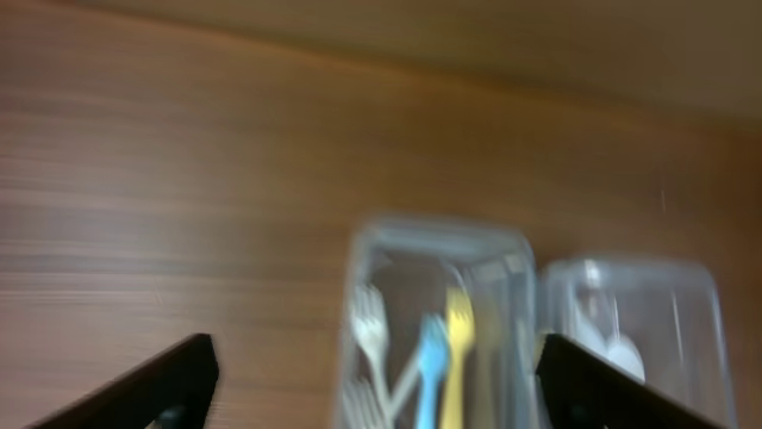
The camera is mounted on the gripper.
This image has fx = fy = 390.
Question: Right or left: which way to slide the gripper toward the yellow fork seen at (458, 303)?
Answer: Right

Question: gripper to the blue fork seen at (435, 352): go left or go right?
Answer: Right

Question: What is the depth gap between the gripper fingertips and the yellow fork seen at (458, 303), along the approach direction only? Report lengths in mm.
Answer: 221 millimetres

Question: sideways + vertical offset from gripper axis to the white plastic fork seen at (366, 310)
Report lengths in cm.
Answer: 1.4 centimetres left, 15.9 centimetres down

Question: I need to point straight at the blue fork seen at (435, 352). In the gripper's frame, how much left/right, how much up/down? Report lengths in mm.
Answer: 49 millimetres right, 194 millimetres down

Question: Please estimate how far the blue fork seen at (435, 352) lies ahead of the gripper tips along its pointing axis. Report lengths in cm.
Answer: 19.1 centimetres

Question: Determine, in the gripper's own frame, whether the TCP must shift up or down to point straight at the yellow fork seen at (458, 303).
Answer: Down

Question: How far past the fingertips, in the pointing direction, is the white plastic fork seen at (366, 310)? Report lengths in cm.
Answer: 20.6 centimetres

